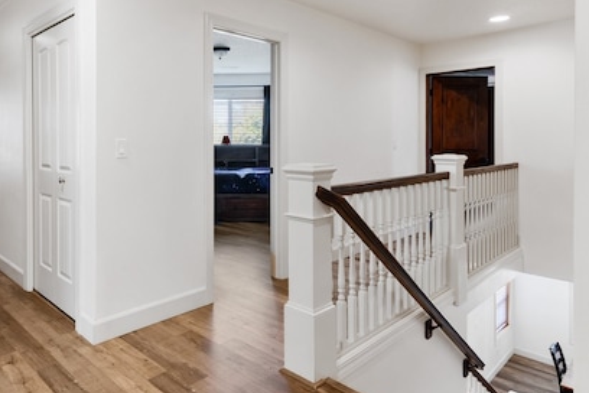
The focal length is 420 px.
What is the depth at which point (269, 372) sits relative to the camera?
89.8 inches

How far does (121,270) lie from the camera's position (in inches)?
101

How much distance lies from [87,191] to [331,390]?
5.67 feet

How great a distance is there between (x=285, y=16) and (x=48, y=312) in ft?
9.87

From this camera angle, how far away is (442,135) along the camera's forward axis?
581cm

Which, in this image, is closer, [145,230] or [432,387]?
[145,230]

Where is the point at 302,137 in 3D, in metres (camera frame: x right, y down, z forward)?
(0.06, -0.55, 3.97)

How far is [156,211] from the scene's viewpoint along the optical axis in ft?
9.01

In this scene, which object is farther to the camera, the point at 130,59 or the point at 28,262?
the point at 28,262

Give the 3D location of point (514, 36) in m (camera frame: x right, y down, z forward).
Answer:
(2.46, -1.84, 5.10)

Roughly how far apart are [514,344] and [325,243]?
6.40 meters

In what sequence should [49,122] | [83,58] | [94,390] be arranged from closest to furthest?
[94,390] → [83,58] → [49,122]

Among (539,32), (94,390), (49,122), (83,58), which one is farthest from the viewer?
(539,32)

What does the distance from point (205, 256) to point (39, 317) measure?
47.1 inches

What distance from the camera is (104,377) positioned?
6.92ft

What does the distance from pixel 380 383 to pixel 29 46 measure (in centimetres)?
344

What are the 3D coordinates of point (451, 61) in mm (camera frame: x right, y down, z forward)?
(1919, -1709, 5518)

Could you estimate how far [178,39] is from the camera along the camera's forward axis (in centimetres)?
276

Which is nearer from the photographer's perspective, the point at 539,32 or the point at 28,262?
the point at 28,262

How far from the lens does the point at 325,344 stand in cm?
223

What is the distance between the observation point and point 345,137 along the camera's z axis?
451 cm

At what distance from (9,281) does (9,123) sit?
1369 mm

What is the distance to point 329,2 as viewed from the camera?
3785mm
